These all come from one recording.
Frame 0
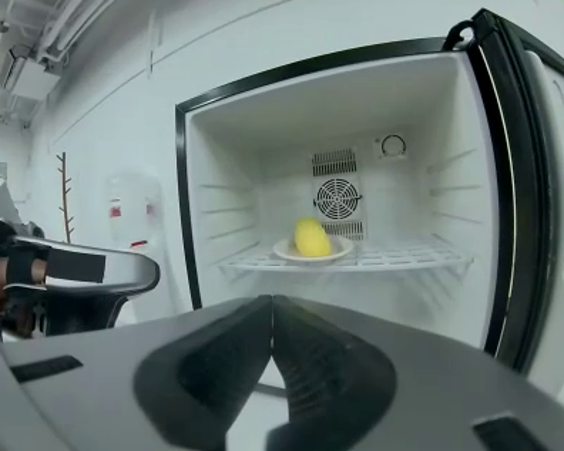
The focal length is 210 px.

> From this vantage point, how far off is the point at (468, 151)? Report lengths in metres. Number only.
0.197
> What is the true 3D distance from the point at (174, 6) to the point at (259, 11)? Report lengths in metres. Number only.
0.885
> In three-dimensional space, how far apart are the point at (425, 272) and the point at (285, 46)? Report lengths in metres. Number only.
1.082
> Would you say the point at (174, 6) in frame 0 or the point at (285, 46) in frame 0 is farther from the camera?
point at (174, 6) in frame 0
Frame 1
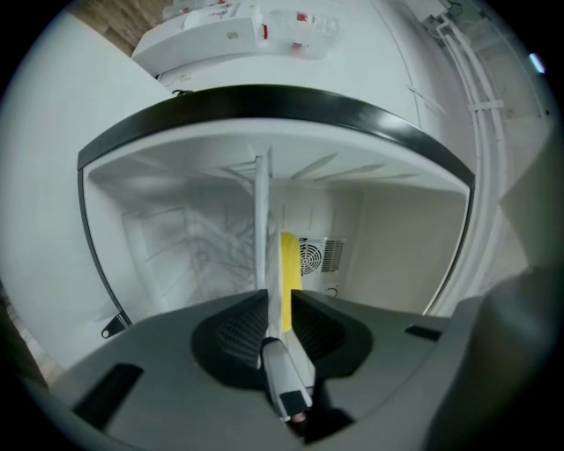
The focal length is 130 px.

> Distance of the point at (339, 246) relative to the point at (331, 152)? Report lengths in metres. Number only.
0.275
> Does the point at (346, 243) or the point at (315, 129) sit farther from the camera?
point at (346, 243)
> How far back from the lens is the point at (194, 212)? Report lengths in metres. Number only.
0.252
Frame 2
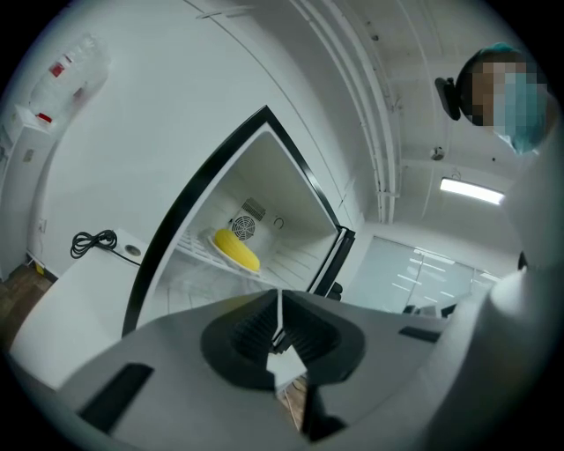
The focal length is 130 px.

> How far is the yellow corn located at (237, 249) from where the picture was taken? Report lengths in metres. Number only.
0.299
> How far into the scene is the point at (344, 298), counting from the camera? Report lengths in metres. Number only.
2.325
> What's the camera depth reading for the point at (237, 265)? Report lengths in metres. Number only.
0.254
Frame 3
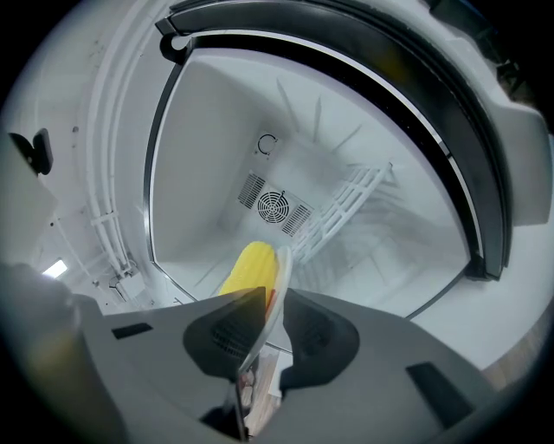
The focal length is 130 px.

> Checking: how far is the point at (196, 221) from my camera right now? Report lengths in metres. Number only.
0.297
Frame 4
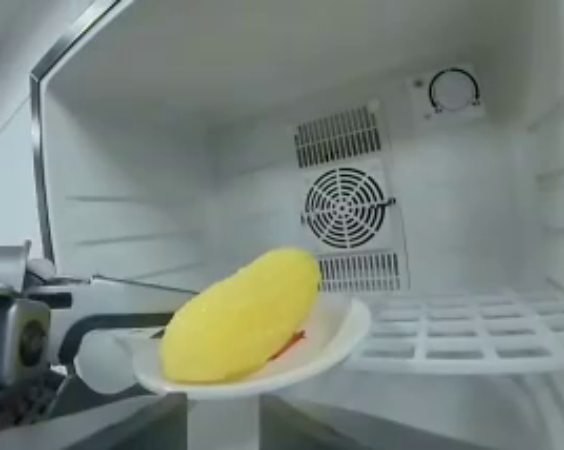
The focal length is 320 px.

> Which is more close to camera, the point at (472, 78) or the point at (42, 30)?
point at (472, 78)
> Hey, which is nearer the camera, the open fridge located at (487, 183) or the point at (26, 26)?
open fridge located at (487, 183)
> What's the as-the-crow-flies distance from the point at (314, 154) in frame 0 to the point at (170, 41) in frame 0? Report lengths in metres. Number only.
1.538
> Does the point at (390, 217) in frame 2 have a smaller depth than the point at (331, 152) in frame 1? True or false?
false
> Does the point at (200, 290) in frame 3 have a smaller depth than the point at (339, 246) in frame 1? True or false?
true
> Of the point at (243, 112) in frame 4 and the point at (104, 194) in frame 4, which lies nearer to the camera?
point at (104, 194) in frame 4
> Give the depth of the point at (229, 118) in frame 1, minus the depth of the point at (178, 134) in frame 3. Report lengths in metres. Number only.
-0.078
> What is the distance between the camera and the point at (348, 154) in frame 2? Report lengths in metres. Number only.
1.643
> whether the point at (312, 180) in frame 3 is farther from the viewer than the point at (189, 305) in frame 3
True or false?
true
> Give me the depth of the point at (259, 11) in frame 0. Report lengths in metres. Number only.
0.828
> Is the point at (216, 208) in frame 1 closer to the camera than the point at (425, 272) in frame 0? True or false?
true
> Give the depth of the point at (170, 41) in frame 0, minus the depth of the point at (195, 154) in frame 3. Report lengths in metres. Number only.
0.883
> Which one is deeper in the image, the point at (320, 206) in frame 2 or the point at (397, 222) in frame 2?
point at (397, 222) in frame 2
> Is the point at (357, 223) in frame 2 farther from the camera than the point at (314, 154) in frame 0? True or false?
true
